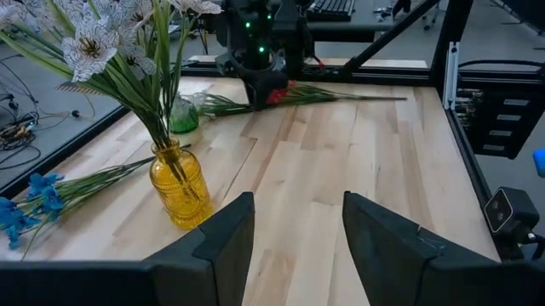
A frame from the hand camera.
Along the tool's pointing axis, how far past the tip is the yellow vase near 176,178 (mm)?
212 millimetres or so.
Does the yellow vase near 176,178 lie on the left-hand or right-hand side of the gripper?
From what I can see, left.
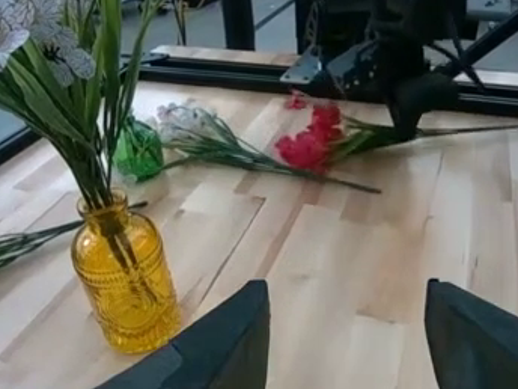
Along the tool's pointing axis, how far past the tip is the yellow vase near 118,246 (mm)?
211 millimetres or so.
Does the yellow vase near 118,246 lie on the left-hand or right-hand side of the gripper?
From what I can see, left.
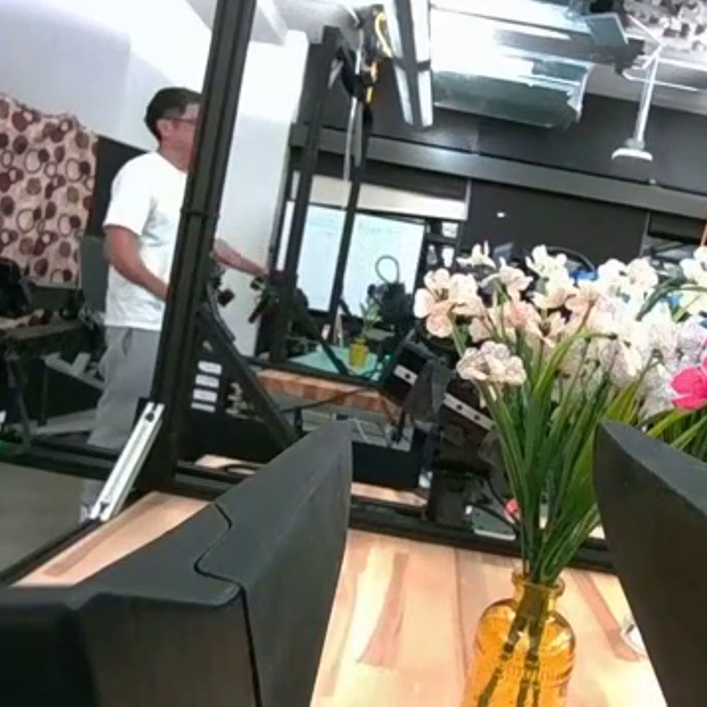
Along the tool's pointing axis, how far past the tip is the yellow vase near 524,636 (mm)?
202 millimetres or so.
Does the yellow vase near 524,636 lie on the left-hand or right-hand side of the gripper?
From what I can see, right.
